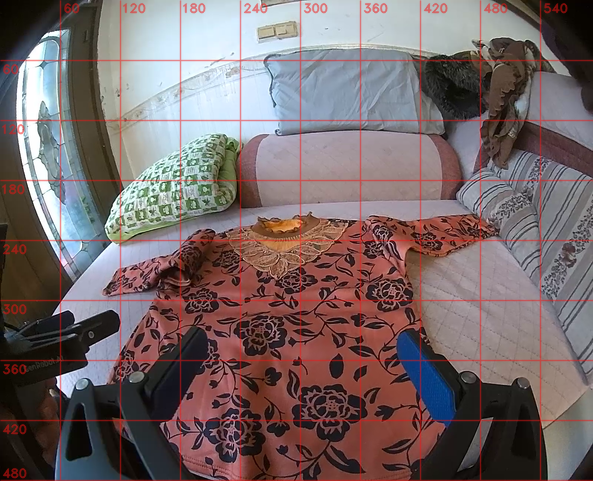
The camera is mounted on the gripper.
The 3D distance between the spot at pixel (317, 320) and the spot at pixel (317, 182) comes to 0.523m.
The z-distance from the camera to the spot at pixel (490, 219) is 0.465m.
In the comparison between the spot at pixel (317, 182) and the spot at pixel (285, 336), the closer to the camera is the spot at pixel (285, 336).
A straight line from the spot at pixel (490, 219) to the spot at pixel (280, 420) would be 0.681m long.
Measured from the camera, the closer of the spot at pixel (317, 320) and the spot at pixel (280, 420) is the spot at pixel (280, 420).
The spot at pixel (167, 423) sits 0.200m from the camera.
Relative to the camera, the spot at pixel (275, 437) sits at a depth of 0.190m.
